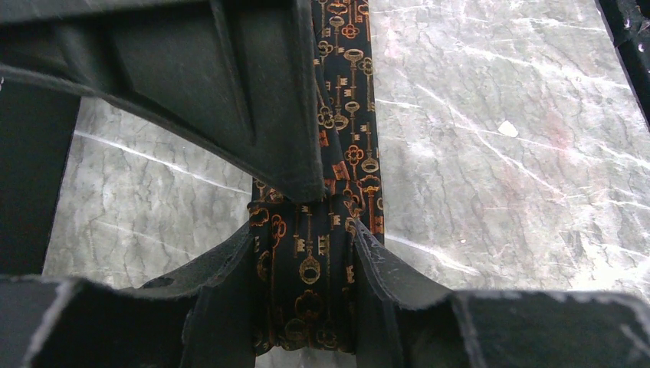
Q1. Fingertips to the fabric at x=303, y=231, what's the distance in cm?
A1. 2.0 cm

